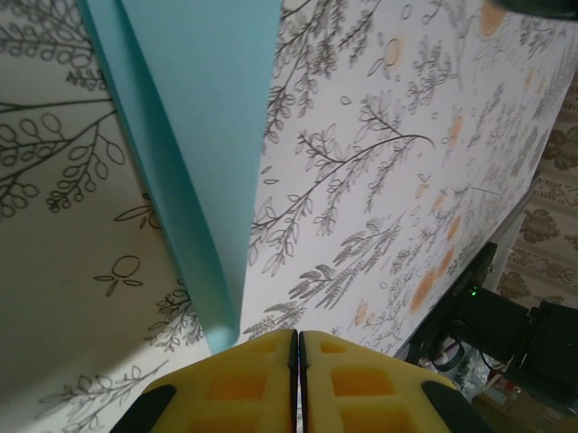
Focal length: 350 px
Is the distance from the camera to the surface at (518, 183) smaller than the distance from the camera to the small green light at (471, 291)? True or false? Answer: False
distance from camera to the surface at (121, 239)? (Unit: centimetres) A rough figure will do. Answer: 7
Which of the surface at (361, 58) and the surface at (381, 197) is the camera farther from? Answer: surface at (381, 197)
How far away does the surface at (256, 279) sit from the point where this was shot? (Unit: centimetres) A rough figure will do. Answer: 11
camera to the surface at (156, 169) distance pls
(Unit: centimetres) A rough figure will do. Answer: 7
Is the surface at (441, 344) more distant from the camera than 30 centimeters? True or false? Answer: True
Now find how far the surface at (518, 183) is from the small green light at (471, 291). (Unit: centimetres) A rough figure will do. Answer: 16
